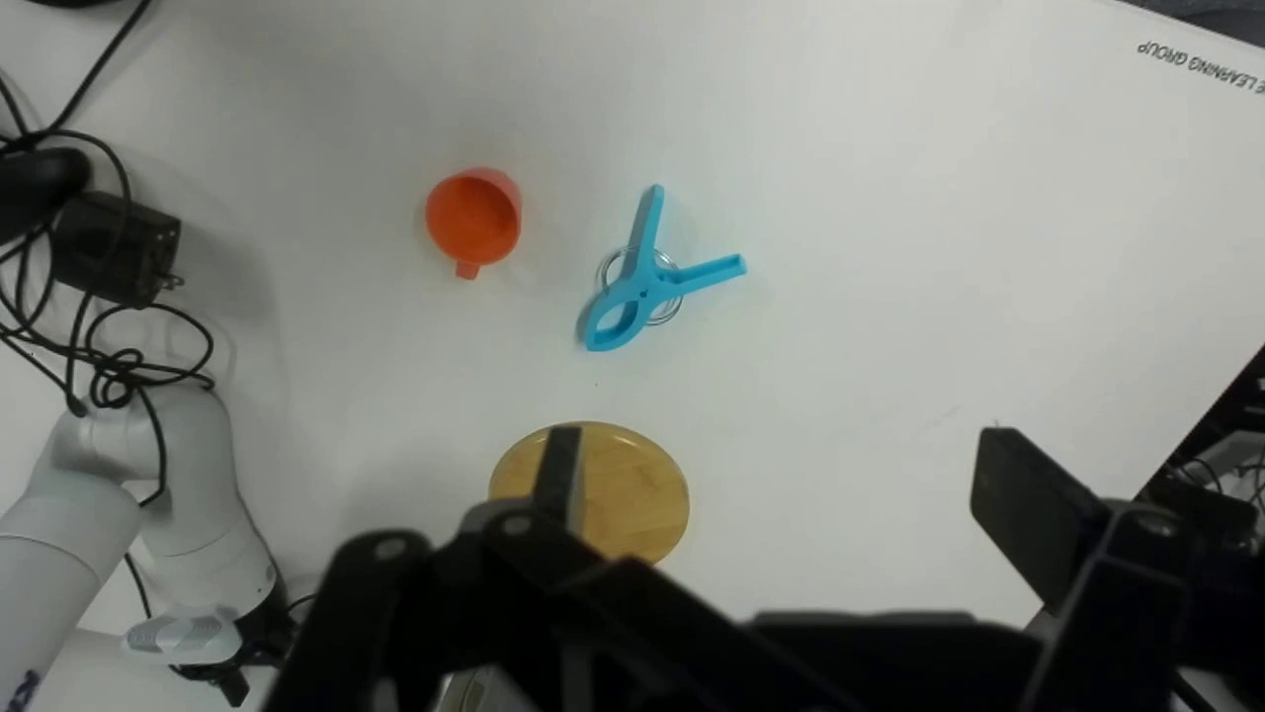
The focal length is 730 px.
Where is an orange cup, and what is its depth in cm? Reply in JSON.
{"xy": [476, 199], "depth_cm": 43.9}
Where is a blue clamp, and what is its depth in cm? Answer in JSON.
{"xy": [652, 285], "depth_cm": 47.9}
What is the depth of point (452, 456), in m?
0.58
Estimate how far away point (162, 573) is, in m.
0.57
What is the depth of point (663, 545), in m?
0.60
